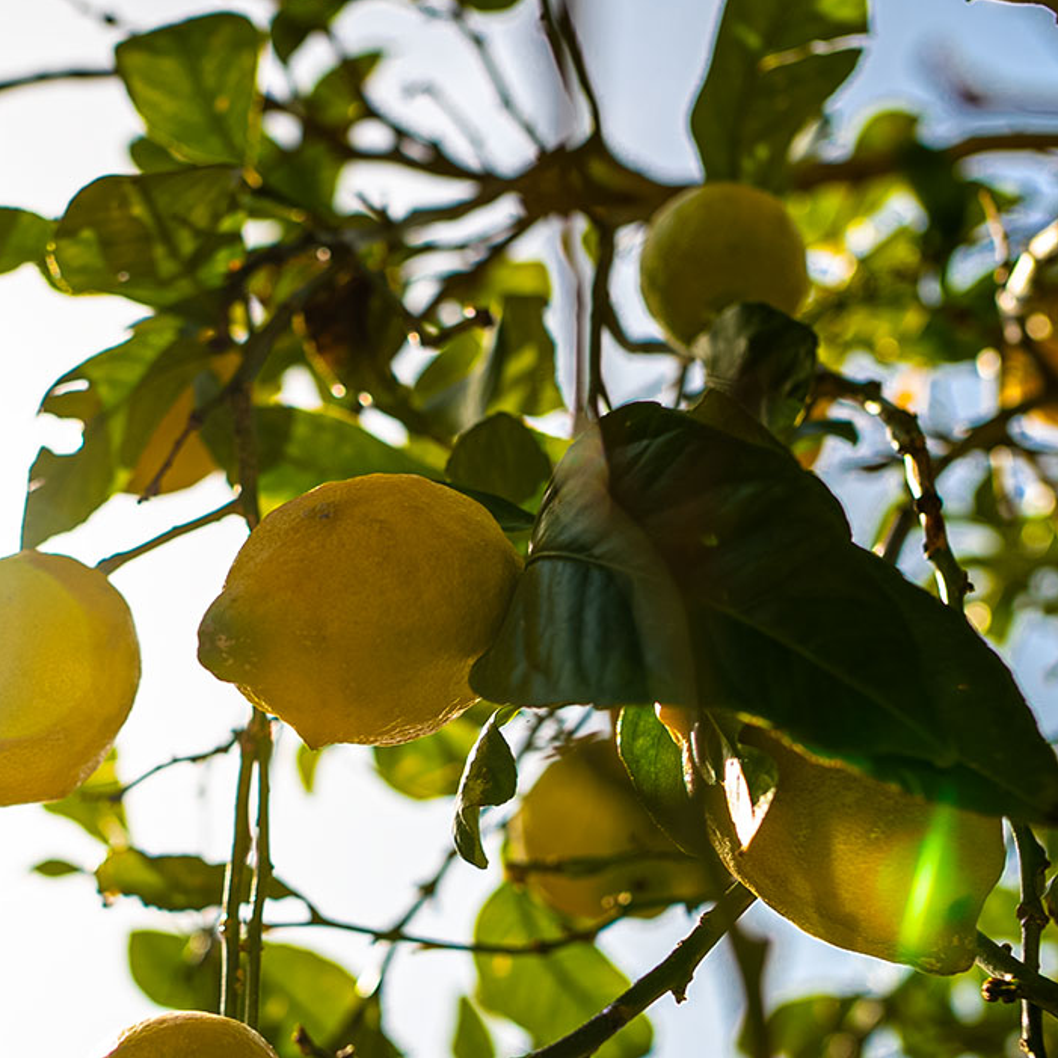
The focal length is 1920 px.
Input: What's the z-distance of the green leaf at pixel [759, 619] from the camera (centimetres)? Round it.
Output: 38 centimetres.
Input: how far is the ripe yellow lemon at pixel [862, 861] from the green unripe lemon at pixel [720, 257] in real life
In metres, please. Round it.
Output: 0.34 metres.
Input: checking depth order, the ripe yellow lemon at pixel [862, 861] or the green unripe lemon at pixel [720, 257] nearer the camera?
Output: The ripe yellow lemon.
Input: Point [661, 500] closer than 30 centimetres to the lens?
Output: Nope.
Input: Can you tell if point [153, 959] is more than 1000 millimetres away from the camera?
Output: Nope.
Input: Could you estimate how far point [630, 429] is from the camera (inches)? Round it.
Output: 17 inches.
